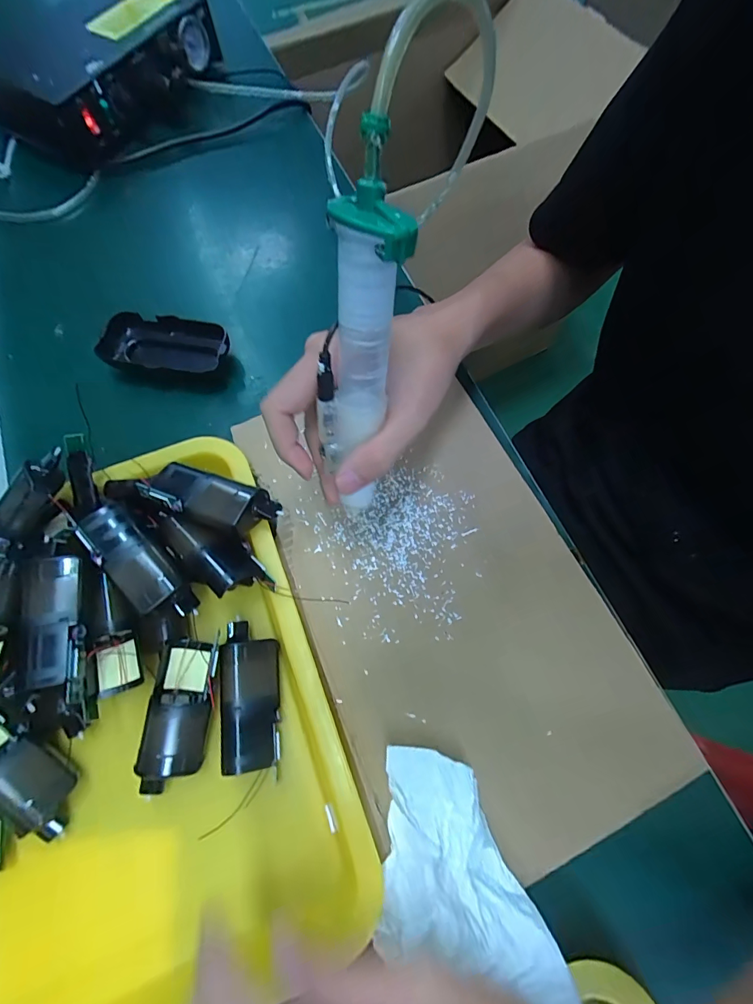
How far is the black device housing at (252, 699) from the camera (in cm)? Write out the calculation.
Endpoints: (245, 621), (244, 774)
True size ≈ 10.1 cm
Apparent size = sqrt((245 - 244)^2 + (774 - 621)^2) = 153 px
Focal length ≈ 410 px
Depth = focal length * true size / apparent size = 410 * 10.1 / 153 = 27.1 cm
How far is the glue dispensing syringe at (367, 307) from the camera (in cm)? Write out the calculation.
Endpoints: (367, 112), (351, 453)
True size ≈ 17.2 cm
Apparent size = sqrt((367 - 351)^2 + (453 - 112)^2) = 341 px
Depth = focal length * true size / apparent size = 410 * 17.2 / 341 = 20.7 cm
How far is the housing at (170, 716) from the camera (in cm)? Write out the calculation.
Endpoints: (194, 640), (160, 794)
True size ≈ 10.1 cm
Apparent size = sqrt((194 - 160)^2 + (794 - 640)^2) = 158 px
Depth = focal length * true size / apparent size = 410 * 10.1 / 158 = 26.2 cm
